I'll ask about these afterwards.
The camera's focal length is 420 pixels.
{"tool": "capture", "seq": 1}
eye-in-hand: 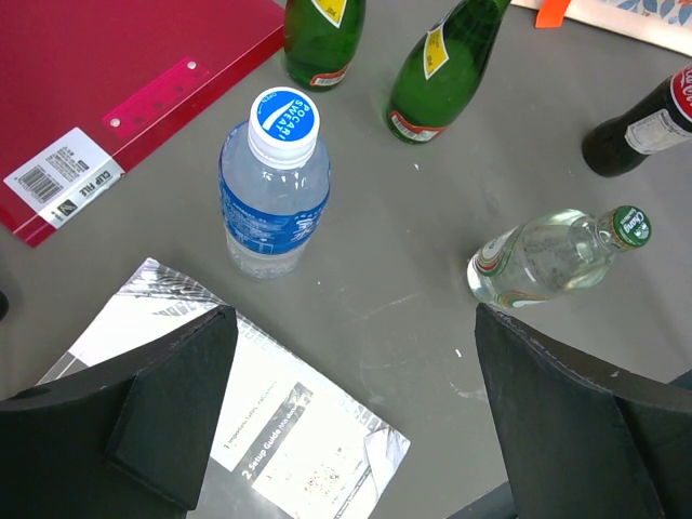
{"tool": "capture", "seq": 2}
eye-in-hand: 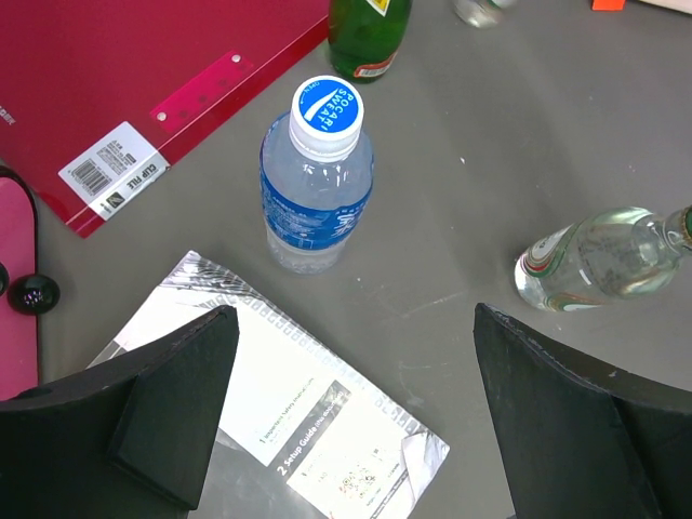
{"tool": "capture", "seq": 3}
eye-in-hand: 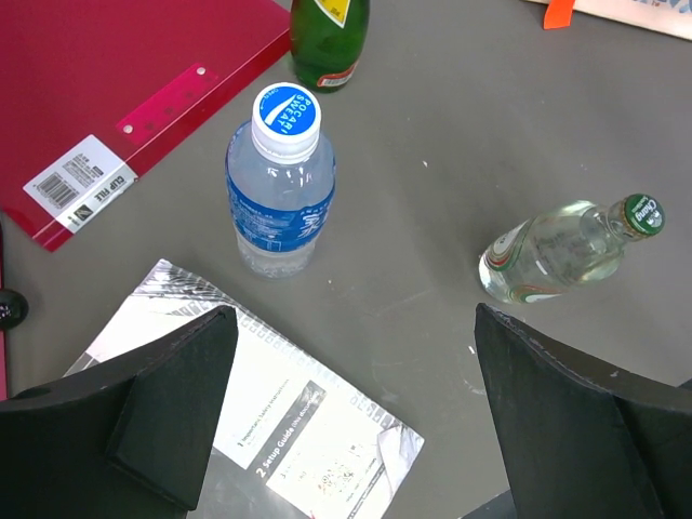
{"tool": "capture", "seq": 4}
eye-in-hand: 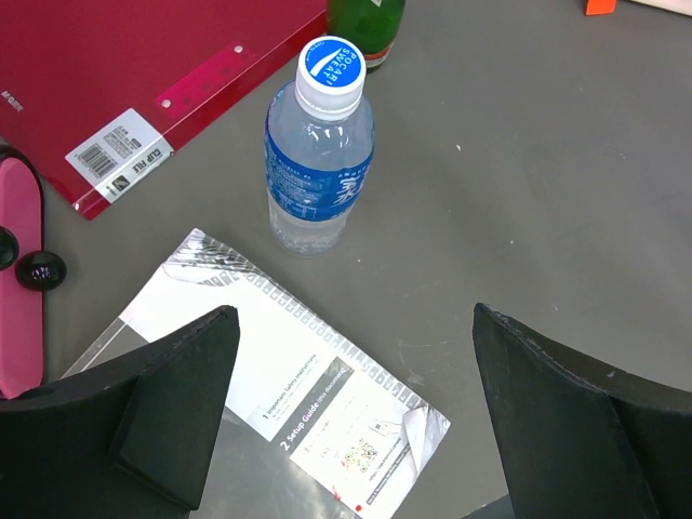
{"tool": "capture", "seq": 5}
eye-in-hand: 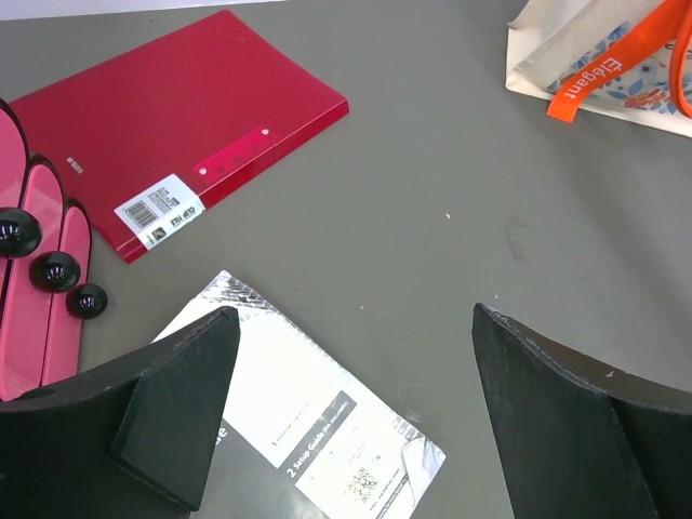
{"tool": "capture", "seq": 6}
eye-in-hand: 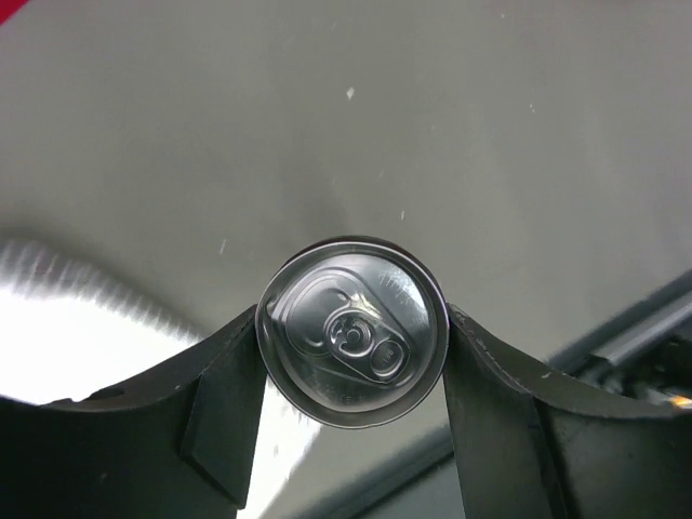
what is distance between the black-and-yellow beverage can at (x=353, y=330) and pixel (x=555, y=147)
~0.372 metres

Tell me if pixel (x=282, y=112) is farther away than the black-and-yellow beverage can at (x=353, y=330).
yes

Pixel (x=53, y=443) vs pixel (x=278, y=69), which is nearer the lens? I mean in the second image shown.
pixel (x=53, y=443)

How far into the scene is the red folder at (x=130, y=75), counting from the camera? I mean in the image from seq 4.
~0.379 metres

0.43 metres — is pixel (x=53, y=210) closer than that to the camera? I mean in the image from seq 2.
yes

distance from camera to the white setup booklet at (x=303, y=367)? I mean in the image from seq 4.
~0.331 metres

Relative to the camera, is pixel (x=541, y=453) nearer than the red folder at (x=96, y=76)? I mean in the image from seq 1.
yes

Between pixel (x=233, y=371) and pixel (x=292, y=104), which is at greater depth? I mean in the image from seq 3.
pixel (x=233, y=371)

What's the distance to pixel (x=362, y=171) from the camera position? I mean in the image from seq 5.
~0.499 metres

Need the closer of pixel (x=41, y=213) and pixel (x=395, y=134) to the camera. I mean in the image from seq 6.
pixel (x=41, y=213)

